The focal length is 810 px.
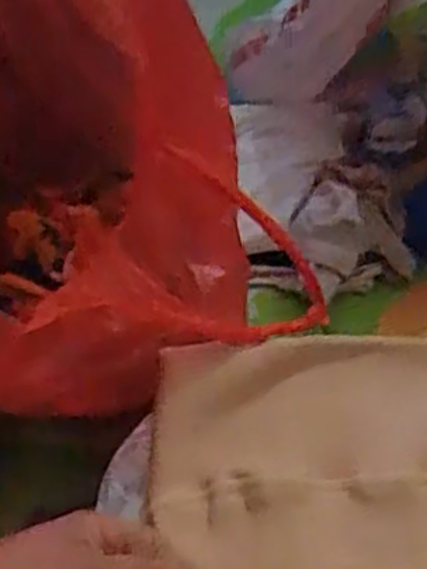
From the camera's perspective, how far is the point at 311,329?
47.1 cm

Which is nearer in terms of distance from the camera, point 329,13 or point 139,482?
point 139,482

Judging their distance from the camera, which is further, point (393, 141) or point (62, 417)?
point (393, 141)

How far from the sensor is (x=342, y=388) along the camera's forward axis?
0.46m

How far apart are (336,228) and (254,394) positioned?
0.24 metres

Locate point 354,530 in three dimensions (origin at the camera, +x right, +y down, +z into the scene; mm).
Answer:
(75, 130, 414)

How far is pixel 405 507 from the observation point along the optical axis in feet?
1.38

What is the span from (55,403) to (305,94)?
0.35 m

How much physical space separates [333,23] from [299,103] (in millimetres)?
72

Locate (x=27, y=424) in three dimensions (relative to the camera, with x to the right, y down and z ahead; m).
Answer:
(-0.137, 0.103, 0.587)

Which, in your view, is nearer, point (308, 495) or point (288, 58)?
point (308, 495)

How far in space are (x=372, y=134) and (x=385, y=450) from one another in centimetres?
34.9

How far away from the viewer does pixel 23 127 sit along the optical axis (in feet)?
1.99

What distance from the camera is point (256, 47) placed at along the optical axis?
75.4 cm

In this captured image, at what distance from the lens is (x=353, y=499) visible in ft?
1.40

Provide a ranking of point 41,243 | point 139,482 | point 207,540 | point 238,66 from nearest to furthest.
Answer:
1. point 207,540
2. point 139,482
3. point 41,243
4. point 238,66

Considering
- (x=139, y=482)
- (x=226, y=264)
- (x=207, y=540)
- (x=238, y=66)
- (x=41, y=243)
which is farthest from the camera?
(x=238, y=66)

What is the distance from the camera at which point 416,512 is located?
0.42m

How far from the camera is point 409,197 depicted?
0.70 metres

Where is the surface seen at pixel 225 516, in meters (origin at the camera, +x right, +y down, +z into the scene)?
(0.007, 0.127, 0.431)

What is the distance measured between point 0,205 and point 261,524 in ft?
1.16

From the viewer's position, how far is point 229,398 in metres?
0.46

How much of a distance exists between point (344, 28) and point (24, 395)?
1.257 ft
